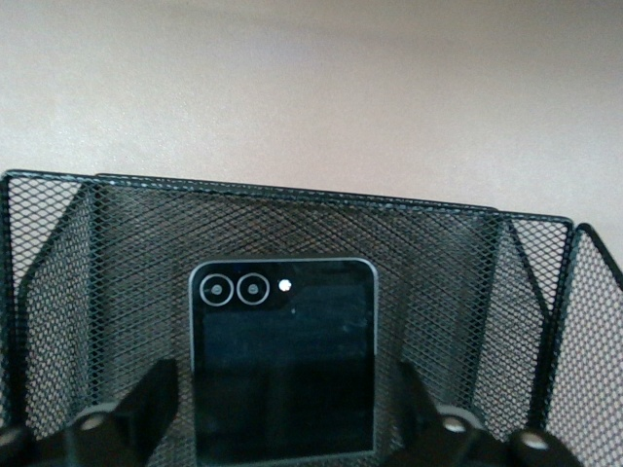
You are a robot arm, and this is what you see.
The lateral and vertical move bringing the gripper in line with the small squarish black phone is 1 millimeter to the left and 12 millimeters up.
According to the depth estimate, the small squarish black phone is 148 millimeters from the camera.
